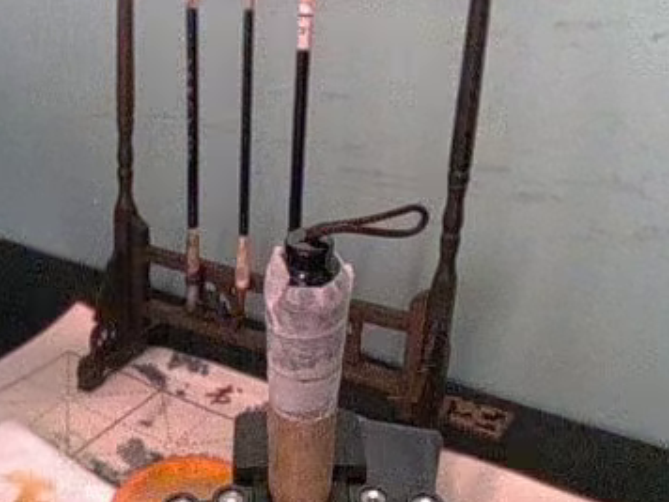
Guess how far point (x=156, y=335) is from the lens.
650 mm
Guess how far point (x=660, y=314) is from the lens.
538 mm
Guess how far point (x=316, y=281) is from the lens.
114 mm
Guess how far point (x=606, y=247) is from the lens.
537 mm
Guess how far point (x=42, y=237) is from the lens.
817 mm
